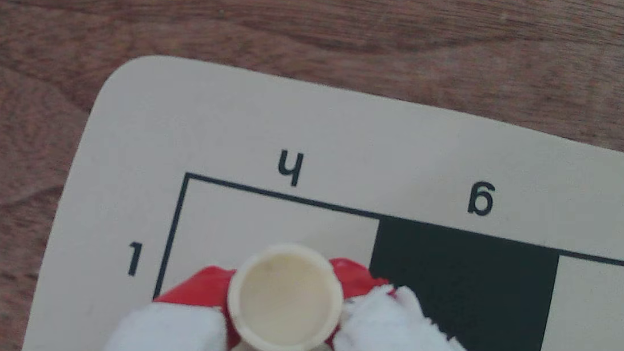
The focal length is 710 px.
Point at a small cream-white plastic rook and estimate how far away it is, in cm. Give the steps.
Position in the image: (286, 288)
Opposite edges: (228, 308), (341, 308)
Apparent size = 341 - 228 = 113 px
Physical size ≈ 1.7 cm
Distance = focal length × physical size / apparent size = 710 × 1.7 / 113 = 10.7 cm
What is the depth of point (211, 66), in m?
0.14
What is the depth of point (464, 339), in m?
0.12
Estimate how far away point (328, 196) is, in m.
0.13
